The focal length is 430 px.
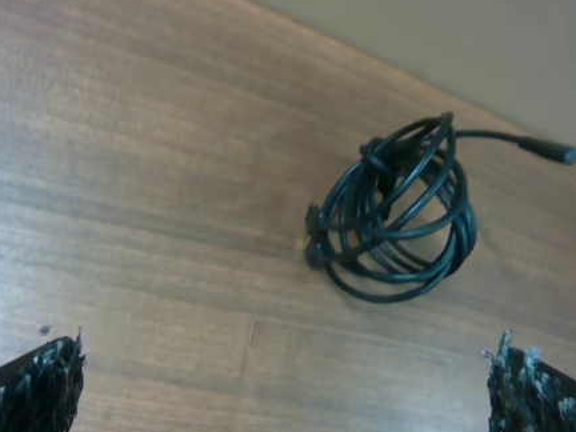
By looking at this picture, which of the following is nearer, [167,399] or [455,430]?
[167,399]

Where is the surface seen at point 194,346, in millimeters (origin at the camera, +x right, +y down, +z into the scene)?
(-62, 85, 285)

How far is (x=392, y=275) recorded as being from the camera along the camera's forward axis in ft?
1.009

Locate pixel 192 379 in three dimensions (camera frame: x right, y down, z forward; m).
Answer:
(-0.061, 0.105, 0.279)

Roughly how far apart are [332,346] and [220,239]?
0.115 m

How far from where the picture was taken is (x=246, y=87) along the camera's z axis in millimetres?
369

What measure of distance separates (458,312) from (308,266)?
0.145m

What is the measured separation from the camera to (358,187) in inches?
12.72

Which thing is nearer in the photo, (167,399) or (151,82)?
(167,399)

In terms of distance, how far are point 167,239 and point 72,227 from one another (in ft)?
0.198

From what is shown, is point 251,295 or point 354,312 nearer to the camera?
point 251,295

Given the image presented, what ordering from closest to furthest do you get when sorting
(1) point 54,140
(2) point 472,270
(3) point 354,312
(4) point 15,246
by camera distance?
(4) point 15,246 → (1) point 54,140 → (3) point 354,312 → (2) point 472,270

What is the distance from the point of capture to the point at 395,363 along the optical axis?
0.336 meters

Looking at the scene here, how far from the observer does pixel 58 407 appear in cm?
8.7

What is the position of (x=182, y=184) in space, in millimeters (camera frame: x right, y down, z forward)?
(-78, -23, 319)

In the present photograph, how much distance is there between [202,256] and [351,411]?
15.5 centimetres

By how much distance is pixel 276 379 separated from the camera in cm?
29.8

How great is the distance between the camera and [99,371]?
10.24 inches

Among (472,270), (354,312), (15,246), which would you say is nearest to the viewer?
(15,246)

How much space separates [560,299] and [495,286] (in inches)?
3.42

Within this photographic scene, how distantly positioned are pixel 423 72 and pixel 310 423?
0.359 meters

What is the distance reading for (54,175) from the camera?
0.942 feet

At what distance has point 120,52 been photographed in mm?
335
